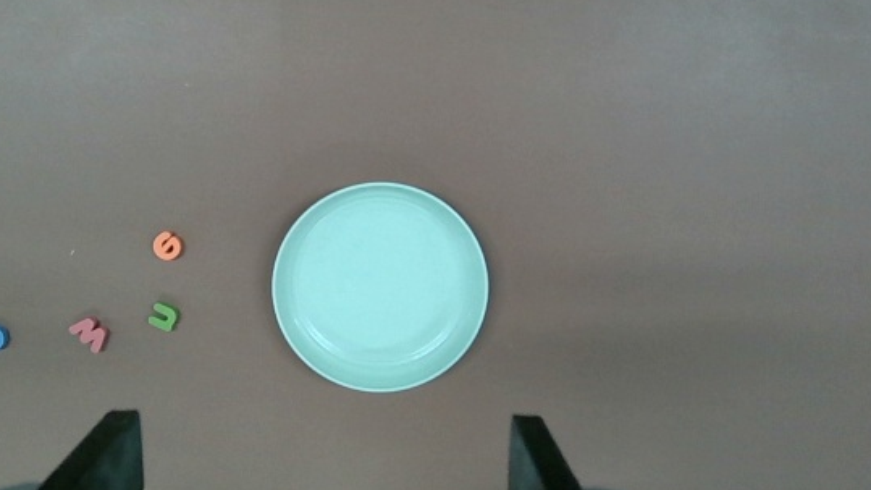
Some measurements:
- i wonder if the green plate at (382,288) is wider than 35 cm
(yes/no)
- no
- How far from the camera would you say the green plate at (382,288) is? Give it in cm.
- 59.5 cm
